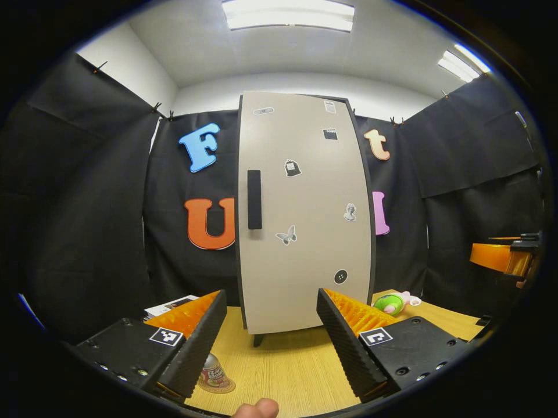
Find the distance between the spot at (x=279, y=298) and the camera. Give it in meters. Reply in plain English.

That's 0.382 m.

How far from the cabinet door near (x=304, y=220) is the green toy near (x=389, y=302) (meters)? Reply in plain English.

Looks like 0.479 m.

how much further back is the green toy near (x=389, y=302) compared to the cabinet door near (x=304, y=220)
Give it in meters. Reply in plain English.

Close to 0.069 m.

distance the spot at (x=191, y=322) and the spot at (x=260, y=105)
Give it in meters. Reply in plain English.

Looks like 0.553 m.

Tell me how far it is between the spot at (x=286, y=184) and the spot at (x=356, y=207). Give it in meters. Reply in plain English.

Looks like 0.196 m.

